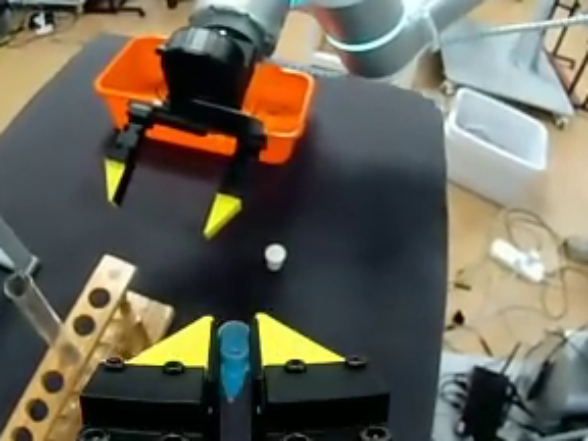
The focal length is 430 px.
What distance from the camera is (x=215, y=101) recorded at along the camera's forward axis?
1.209ft

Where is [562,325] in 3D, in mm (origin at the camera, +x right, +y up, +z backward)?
(985, -413, -1338)

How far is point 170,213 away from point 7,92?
1.85m

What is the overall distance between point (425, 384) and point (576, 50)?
3.39 meters

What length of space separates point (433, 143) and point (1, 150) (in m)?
0.69

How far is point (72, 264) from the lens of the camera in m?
0.47

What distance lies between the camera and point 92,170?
555 millimetres

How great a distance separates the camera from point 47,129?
1.929 ft

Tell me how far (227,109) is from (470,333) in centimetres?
122.1

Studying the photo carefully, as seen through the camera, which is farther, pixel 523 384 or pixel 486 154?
pixel 486 154

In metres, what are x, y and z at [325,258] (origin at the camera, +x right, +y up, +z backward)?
(0.038, -0.046, -0.522)

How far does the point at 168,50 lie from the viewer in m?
0.32

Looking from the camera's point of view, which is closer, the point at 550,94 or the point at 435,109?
the point at 435,109

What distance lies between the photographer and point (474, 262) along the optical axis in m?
1.48

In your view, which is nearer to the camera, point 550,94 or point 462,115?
point 462,115

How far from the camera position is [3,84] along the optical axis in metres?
1.78

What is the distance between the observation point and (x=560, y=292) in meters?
1.43

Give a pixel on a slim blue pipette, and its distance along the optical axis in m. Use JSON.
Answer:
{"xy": [235, 356], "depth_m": 0.103}
